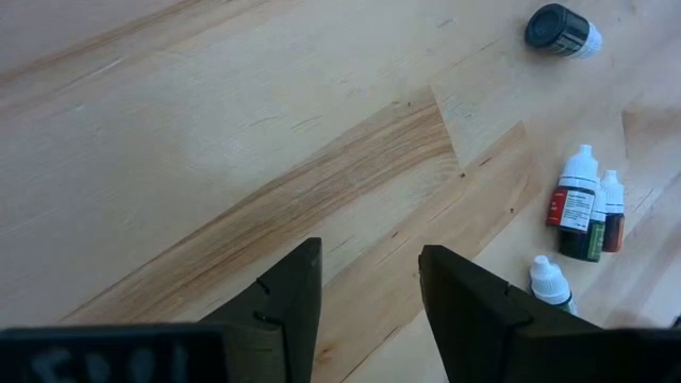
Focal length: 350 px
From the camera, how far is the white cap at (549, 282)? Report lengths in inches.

7.0 in

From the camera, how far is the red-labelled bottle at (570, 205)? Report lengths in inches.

7.1 in

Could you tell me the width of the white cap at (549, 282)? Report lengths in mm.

17 mm

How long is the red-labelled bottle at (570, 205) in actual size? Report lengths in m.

0.049 m

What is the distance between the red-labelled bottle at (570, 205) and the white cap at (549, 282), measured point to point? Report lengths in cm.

4.2 cm

